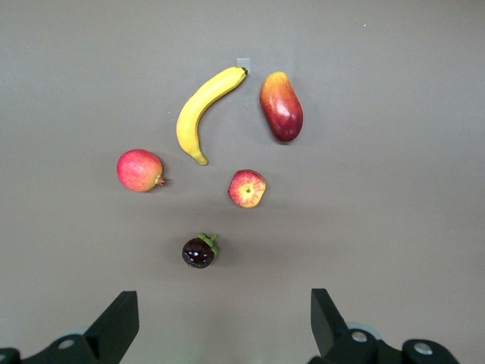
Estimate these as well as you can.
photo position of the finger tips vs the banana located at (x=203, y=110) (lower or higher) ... Lower.
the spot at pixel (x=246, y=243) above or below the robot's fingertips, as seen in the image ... Above.
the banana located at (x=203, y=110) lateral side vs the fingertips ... Left.
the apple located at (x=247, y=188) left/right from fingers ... 1.4 cm to the right.
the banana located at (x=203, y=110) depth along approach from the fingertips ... 37.6 cm.
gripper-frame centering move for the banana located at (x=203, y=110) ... 6.4 cm to the left / 16.4 cm up.
